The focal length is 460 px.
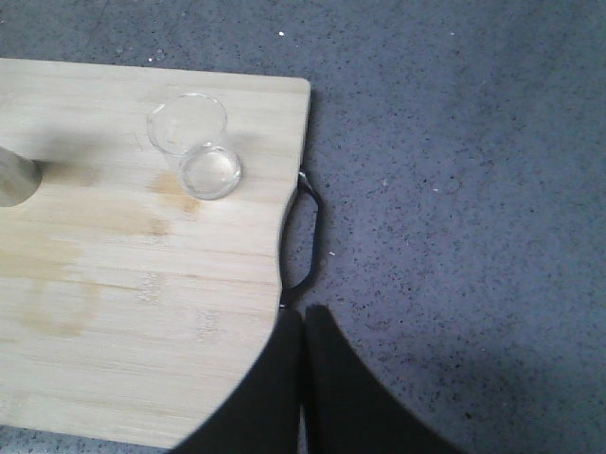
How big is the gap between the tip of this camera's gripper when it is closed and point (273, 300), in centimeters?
18.1

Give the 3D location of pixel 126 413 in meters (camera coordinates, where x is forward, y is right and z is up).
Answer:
(0.268, -0.103, -0.113)

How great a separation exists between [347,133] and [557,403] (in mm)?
234

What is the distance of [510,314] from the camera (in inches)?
11.98

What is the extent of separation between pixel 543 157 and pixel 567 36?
13.5 centimetres

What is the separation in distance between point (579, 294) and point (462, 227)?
3.32 inches

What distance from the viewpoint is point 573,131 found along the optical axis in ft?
1.199

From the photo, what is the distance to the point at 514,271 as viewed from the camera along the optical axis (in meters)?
0.317

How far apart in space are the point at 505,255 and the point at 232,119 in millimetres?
225

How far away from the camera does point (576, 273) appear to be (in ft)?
1.033

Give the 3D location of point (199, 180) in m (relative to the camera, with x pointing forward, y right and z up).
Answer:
(0.331, -0.076, 0.026)

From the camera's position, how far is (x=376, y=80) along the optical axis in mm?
398

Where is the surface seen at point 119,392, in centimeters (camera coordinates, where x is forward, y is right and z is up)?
(27.4, -10.9, -10.2)

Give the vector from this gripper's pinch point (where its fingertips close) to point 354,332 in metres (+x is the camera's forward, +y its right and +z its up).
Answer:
(0.186, 0.031, -0.043)

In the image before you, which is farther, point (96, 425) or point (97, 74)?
point (97, 74)

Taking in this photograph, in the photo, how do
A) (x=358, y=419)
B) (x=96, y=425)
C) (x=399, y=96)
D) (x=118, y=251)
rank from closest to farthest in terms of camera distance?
1. (x=358, y=419)
2. (x=96, y=425)
3. (x=118, y=251)
4. (x=399, y=96)

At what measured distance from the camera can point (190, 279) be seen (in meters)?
0.304

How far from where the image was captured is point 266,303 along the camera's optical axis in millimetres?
295

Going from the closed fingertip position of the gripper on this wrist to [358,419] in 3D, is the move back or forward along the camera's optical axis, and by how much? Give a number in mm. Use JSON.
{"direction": "back", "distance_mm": 48}

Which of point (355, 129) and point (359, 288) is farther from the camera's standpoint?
point (355, 129)

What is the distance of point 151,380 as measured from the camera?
10.86 inches

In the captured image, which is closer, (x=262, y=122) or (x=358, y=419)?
(x=358, y=419)

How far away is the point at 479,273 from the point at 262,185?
0.163 metres

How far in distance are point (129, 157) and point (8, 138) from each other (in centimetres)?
10.0

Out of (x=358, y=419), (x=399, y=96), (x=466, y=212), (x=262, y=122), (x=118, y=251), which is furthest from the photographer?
(x=399, y=96)

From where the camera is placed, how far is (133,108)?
0.372m

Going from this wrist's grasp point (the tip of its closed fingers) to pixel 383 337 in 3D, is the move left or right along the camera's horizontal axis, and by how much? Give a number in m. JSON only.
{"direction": "right", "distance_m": 0.049}
